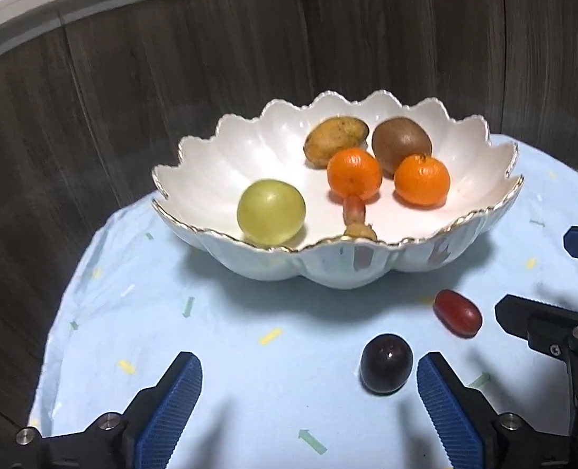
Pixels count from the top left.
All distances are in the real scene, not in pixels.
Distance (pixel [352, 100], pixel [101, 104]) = 44.8 centimetres
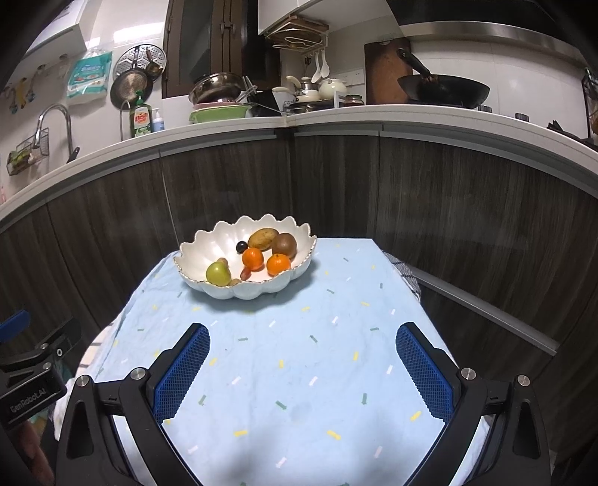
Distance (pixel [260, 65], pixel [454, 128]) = 134.5 centimetres
